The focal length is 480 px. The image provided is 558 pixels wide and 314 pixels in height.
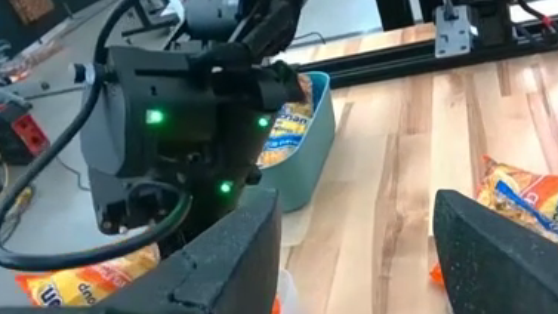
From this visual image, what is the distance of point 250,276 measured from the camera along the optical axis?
0.079 metres

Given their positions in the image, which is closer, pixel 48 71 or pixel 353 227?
pixel 353 227

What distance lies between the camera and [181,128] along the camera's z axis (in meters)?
0.294

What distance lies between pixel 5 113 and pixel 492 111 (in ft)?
10.466

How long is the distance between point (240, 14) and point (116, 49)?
0.084m

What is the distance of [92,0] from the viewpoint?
5554 millimetres

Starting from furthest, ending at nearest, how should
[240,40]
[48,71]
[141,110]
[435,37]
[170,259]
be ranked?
[48,71] → [435,37] → [240,40] → [141,110] → [170,259]

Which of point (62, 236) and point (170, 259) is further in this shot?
point (62, 236)

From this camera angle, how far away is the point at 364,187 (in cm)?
55.2

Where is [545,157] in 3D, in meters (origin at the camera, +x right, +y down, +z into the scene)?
(0.279, 0.001, 0.482)

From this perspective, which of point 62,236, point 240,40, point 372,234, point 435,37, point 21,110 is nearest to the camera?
point 240,40

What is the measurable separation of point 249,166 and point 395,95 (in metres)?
0.400

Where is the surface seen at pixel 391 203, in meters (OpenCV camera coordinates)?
(0.122, 0.050, 0.514)

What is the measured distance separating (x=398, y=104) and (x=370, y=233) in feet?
0.786

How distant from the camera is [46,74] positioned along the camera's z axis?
4624 millimetres

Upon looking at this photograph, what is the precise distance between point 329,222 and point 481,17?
14.71 inches

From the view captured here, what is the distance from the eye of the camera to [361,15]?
126.22 inches

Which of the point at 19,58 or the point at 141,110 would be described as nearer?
the point at 141,110

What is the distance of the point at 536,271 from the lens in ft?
0.217

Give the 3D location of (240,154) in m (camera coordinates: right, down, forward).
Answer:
(-0.026, -0.002, 0.333)

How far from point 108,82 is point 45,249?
7.692 ft

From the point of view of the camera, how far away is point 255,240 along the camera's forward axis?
81 millimetres

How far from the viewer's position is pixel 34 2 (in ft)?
17.364
